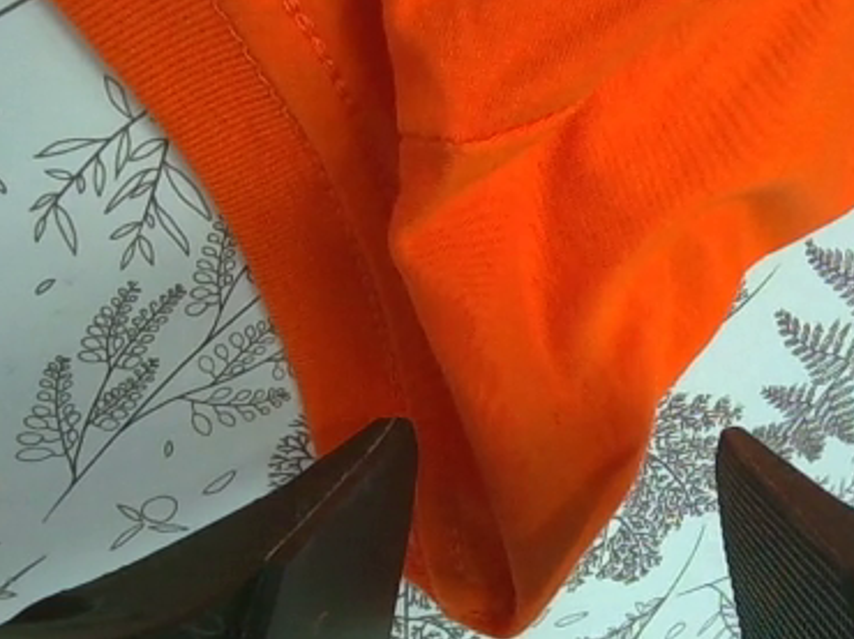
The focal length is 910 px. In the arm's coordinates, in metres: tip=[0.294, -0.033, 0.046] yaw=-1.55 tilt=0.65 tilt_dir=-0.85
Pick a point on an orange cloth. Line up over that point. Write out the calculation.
Orange cloth: pixel (508, 54)
Spot straight below the gripper: (557, 442)
Error right in the image: about -0.005 m
Error up in the image: about 0.062 m
Image right, in the arm's axes = (cos(yaw), sin(yaw)) = (cos(-1.55), sin(-1.55)) = (0.021, -1.000)
Image up, in the arm's axes = (-sin(yaw), cos(yaw)) = (1.000, 0.021)
Move = error right * image right + error up * image up = -0.005 * (0.021, -1.000) + 0.062 * (1.000, 0.021) = (0.062, 0.006) m
Goal = tip + move = (0.294, -0.033) + (0.062, 0.006) = (0.356, -0.027) m
Distance to move = sqrt(0.062^2 + 0.006^2) = 0.062 m
Lined up before moving (within 0.02 m)? 0.062 >= 0.02, so no
